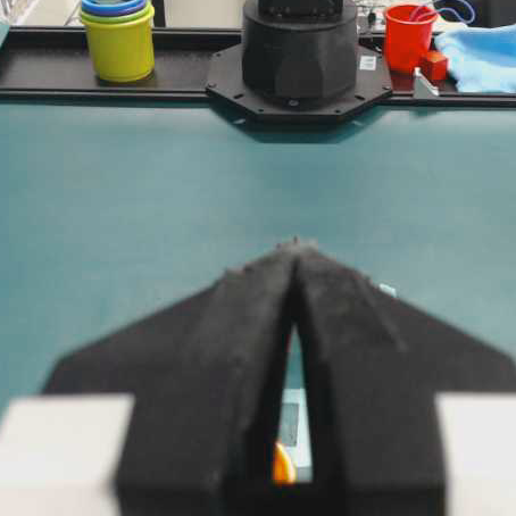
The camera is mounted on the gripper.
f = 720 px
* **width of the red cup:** 0.05 m.
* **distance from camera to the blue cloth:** 0.84 m.
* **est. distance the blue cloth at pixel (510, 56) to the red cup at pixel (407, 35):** 0.14 m.
